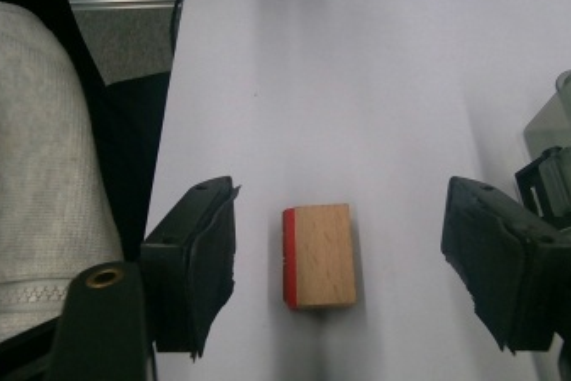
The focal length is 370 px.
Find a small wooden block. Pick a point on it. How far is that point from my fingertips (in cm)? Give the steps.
Where the fingertips would meet: pixel (338, 199), depth ≈ 11.2 cm
Small wooden block: pixel (317, 254), depth ≈ 13.0 cm
Ahead = object depth − fingertip depth = 13.0 − 11.2 = 1.8 cm
Right of the fingertips ≈ -0.6 cm
Down from the fingertips ≈ 2.1 cm
Straight-line distance = √(ahead² + right² + down²) = √(1.8² + (-0.6)² + 2.1²) = 2.8 cm
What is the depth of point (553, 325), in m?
0.069
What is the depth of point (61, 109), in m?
0.191
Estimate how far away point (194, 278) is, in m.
0.068
